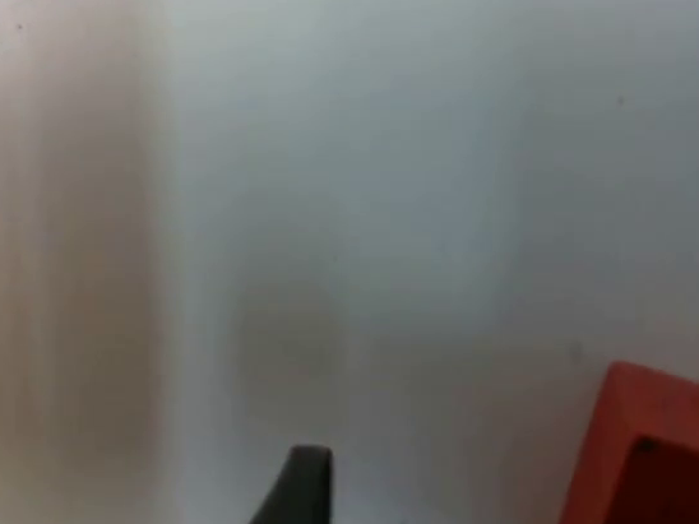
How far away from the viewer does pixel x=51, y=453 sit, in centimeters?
around 20.1 centimeters
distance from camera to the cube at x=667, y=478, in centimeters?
around 11.3 centimeters
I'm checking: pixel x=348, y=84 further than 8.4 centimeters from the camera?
yes
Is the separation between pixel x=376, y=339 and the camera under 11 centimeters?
no
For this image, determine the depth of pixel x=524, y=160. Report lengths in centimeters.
around 16.4 centimeters
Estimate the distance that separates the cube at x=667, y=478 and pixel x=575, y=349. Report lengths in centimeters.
around 5.2 centimeters
